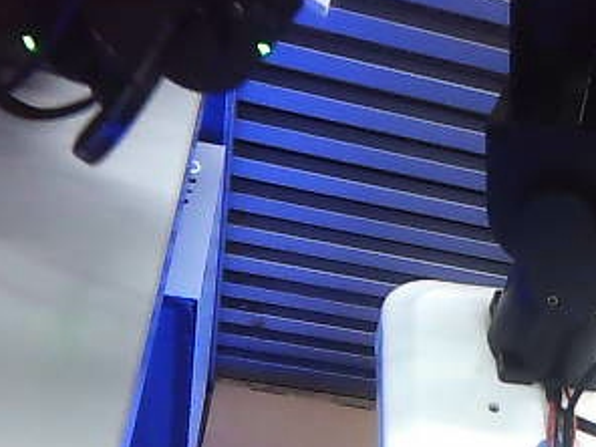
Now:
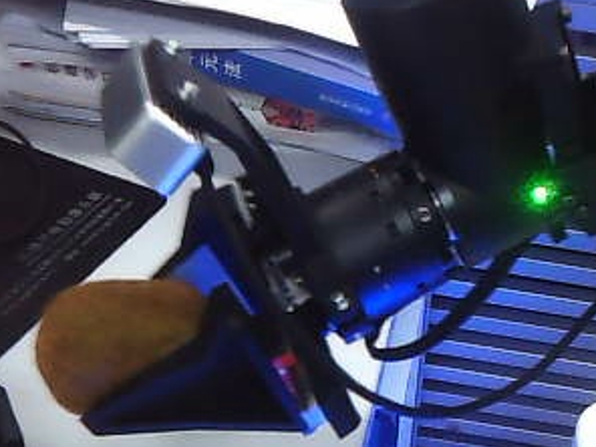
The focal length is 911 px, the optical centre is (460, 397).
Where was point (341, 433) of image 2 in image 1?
moved
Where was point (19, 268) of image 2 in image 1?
out of view
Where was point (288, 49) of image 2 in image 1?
out of view
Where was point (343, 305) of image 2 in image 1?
moved
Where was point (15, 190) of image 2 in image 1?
out of view
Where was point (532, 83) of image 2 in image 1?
moved
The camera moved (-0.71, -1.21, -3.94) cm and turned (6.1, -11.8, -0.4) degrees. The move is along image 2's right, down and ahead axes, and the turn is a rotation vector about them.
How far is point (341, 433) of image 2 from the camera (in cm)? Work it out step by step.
In image 1: it moved, so can't triangulate
Estimated depth ≈ 31.8 cm
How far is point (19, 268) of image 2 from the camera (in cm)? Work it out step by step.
In image 1: out of view, so can't triangulate
Estimated depth ≈ 54.1 cm
